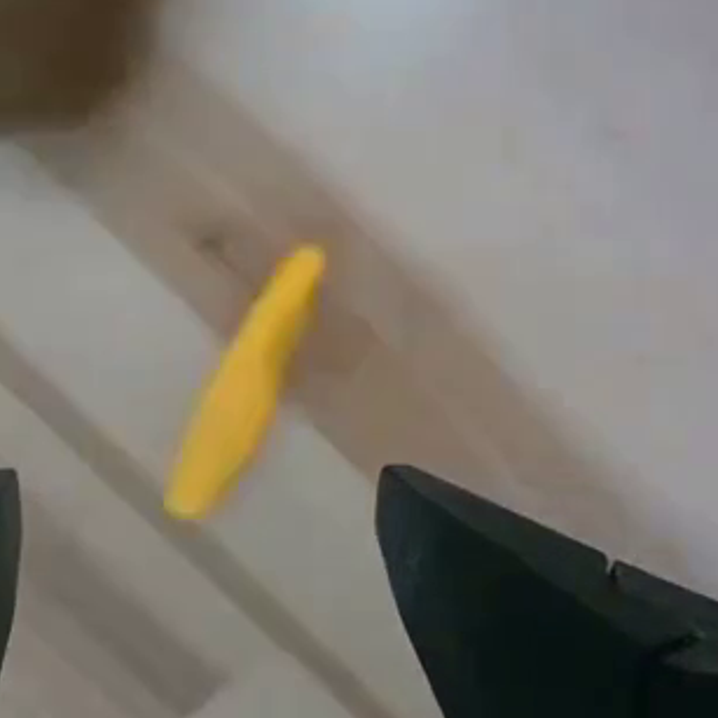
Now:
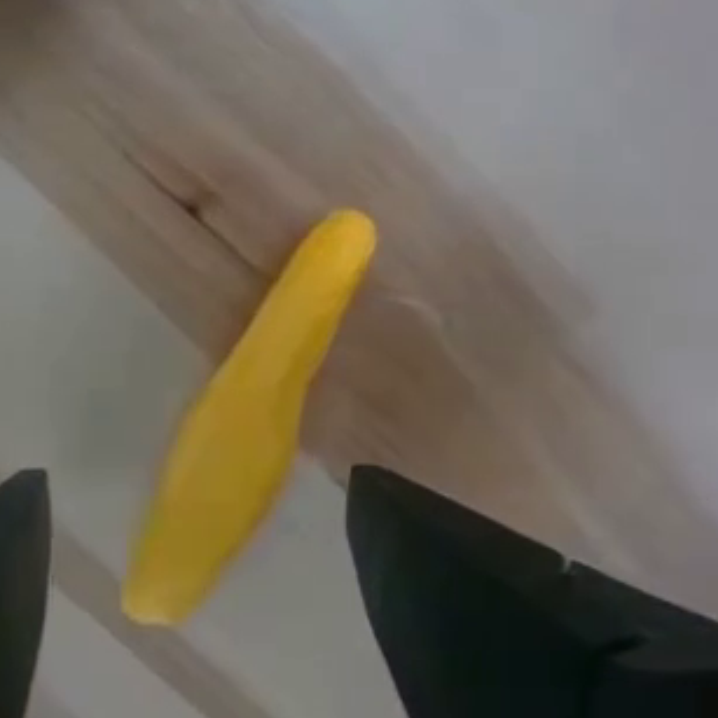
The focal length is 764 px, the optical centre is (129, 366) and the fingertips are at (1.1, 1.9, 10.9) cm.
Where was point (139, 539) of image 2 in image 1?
[176, 459]
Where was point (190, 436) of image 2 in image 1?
[205, 384]
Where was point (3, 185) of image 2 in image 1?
[92, 233]
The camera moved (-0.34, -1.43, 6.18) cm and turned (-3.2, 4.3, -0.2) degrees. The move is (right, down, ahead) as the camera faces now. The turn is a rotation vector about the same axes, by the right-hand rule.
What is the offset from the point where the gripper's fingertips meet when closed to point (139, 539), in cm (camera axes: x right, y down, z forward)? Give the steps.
Match in image 1: (176, 459)
Lens distortion: small
With the camera's turn undone = (176, 459) rotated by (3.2, -4.3, 0.2) degrees = (118, 416)
Parallax in y = 416 − 539 = -123 px
Pixels from centre = 416 − 366 = 50 px
Depth = (focal length × move down − pixels from centre × move ahead) / parallax = (764 × (-1.43) − 50 × 6.18) / (-123) = (-1092.52 − 309) / (-123) = -1401.52 / (-123) = 11.4 cm
Right of the camera = (x − centre x) × depth / focal length = (139 − 129) × 11.4 / 764 = 0.1 cm
Down from the camera = (y − centre y) × depth / focal length = (539 − 366) × 11.4 / 764 = 2.6 cm
From the fingertips = (right, down, depth) − fingertips = (0.1, 2.6, 11.4) − (1.1, 1.9, 10.9) = (-1.0, 0.7, 0.5) cm
Would closing now pinch that exact spot? yes
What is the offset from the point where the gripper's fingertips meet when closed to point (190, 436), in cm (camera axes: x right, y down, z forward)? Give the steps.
Match in image 1: (205, 384)
Lens distortion: small
With the camera's turn undone = (205, 384) rotated by (3.2, -4.3, 0.2) degrees = (147, 341)
Parallax in y = 341 − 436 = -95 px
Pixels from centre = 341 − 366 = -25 px
Depth = (focal length × move down − pixels from centre × move ahead) / parallax = (764 × (-1.43) − (-25) × 6.18) / (-95) = (-1092.52 − (-154.5)) / (-95) = -938.02 / (-95) = 9.9 cm
Right of the camera = (x − centre x) × depth / focal length = (190 − 129) × 9.9 / 764 = 0.8 cm
Down from the camera = (y − centre y) × depth / focal length = (436 − 366) × 9.9 / 764 = 0.9 cm
From the fingertips = (right, down, depth) − fingertips = (0.8, 0.9, 9.9) − (1.1, 1.9, 10.9) = (-0.3, -1.0, -1.0) cm
Would closing now pinch that exact spot? maybe
